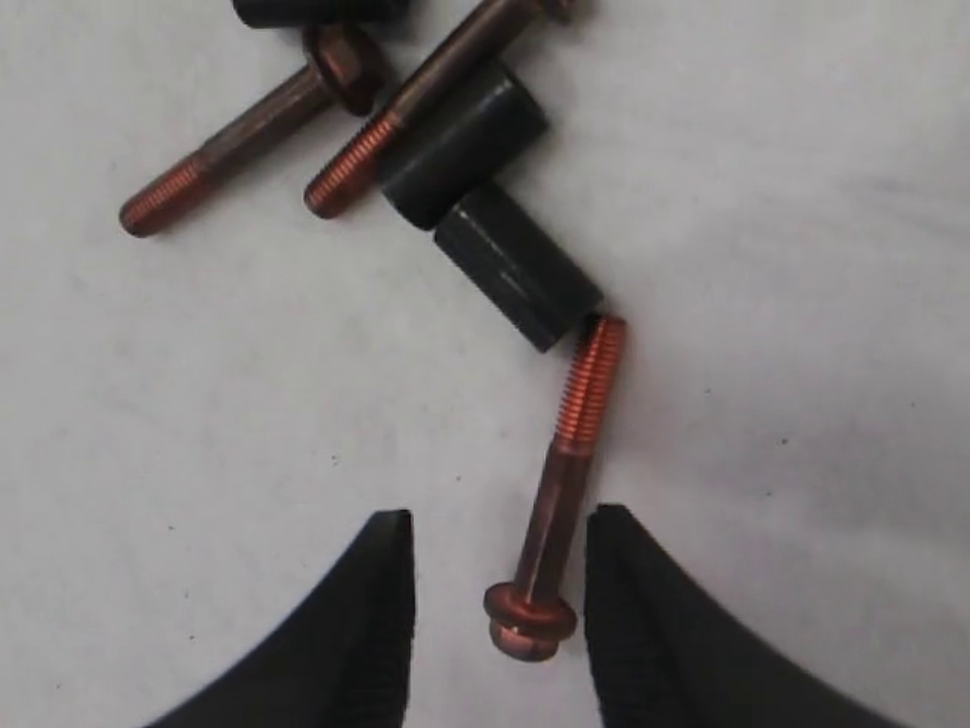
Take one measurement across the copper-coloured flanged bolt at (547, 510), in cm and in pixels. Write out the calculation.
Actual size ≈ 6.5 cm
Endpoints: (521, 660), (576, 353)
Apparent size = √((576 − 521)² + (660 − 353)²) = 312 px
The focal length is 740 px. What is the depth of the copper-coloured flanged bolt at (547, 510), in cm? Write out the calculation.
Depth = focal length × actual size / apparent size = 740 × 6.5 / 312 = 15.4 cm
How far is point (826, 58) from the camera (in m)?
0.14
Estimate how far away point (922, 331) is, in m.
0.15
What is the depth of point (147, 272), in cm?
18.6
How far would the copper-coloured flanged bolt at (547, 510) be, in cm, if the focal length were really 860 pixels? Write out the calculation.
Depth = focal length × actual size / apparent size = 860 × 6.5 / 312 = 17.9 cm
